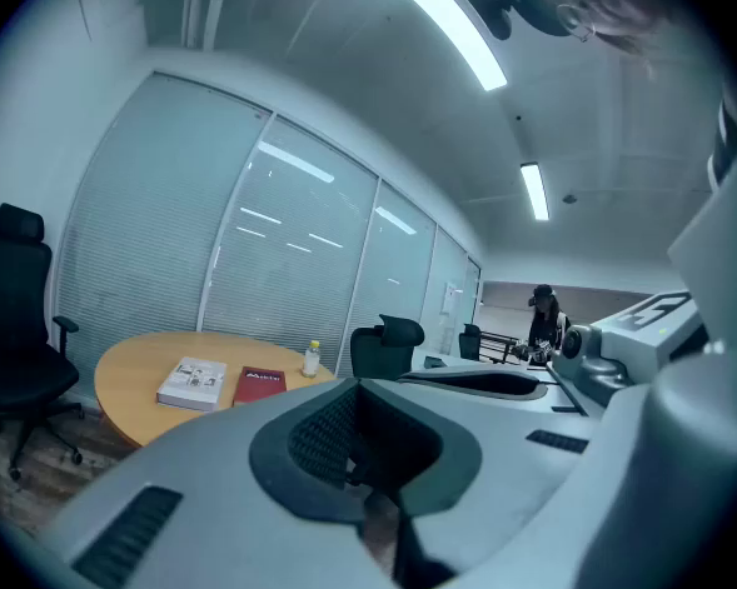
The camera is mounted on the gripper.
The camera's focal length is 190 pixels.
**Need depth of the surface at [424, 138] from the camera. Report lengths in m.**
2.1

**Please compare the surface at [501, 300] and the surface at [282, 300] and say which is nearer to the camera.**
surface at [282, 300]

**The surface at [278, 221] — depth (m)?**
1.2

